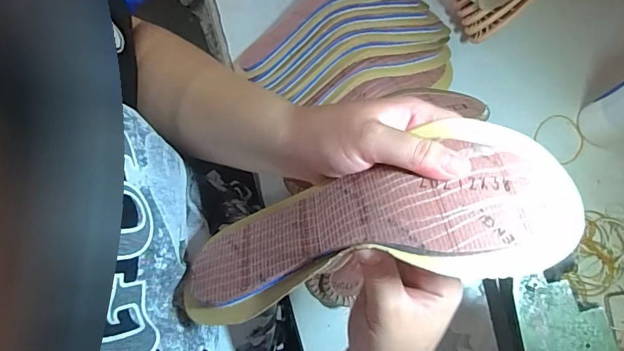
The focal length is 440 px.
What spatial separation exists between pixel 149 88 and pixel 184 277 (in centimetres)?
15.3

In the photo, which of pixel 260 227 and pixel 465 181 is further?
pixel 260 227

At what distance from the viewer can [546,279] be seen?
0.315 metres

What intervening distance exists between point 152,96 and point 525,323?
32.9cm

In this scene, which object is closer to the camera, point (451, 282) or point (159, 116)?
point (451, 282)

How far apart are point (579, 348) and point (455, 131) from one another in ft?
0.592

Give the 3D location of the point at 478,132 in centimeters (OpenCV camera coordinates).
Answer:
(10.5, -2.7, 27.4)

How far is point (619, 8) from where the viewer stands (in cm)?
55.4

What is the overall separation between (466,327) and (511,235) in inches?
10.81

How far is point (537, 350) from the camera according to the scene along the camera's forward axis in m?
0.300

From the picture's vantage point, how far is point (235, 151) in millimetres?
343

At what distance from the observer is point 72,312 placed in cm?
28.2

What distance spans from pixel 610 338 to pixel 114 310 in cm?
33.0

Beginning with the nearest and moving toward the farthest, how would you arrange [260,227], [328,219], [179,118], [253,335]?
[328,219] → [260,227] → [179,118] → [253,335]

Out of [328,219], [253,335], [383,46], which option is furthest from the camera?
[383,46]

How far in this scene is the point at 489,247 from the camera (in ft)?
0.763

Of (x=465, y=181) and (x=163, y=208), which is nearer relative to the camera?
(x=465, y=181)

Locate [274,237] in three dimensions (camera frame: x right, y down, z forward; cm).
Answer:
(-2.4, 4.1, 28.8)

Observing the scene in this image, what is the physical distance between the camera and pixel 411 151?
25.3 cm

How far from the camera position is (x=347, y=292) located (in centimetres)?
46.9

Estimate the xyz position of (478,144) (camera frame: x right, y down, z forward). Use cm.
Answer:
(10.5, -2.0, 27.3)

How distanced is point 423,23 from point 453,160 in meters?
0.321

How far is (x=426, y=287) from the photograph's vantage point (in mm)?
277
